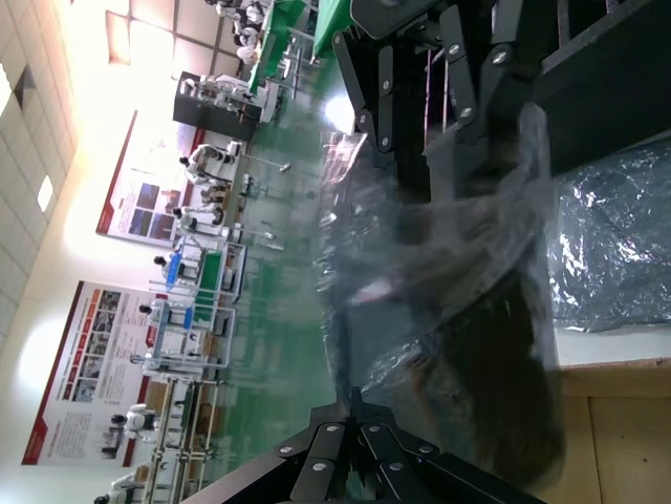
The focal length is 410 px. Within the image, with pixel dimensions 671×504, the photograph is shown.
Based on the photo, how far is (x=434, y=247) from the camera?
0.156 metres

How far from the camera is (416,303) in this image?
15.6 cm

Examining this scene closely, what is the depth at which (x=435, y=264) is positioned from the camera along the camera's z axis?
15.5cm

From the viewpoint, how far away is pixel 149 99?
22.619ft

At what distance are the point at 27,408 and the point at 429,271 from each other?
677.8 centimetres

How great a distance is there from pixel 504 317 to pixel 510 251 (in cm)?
2.7

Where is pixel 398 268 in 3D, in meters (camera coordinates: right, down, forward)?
(0.025, 0.007, 0.156)

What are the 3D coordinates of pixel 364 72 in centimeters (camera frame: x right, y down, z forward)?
(1.6, -9.0, 20.9)

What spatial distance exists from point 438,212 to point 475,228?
0.049ft

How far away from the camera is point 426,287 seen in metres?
0.156

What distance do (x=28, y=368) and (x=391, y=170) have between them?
266.00 inches

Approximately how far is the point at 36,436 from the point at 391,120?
6721 millimetres

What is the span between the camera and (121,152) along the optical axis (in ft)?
21.901

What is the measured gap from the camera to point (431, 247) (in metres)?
0.156

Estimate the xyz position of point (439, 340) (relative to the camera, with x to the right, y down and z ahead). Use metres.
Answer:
(0.041, 0.034, 0.156)

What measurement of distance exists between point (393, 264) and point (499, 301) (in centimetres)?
4.6

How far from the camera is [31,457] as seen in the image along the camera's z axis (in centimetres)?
513.7

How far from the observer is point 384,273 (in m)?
0.157
